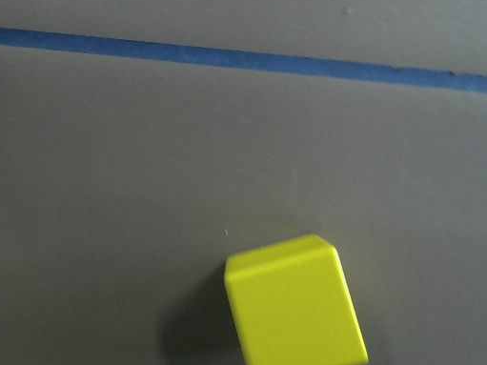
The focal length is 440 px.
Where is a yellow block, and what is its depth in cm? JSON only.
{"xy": [288, 289], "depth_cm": 18.6}
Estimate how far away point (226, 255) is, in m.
0.235
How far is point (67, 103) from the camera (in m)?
0.243
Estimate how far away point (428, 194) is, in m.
0.234
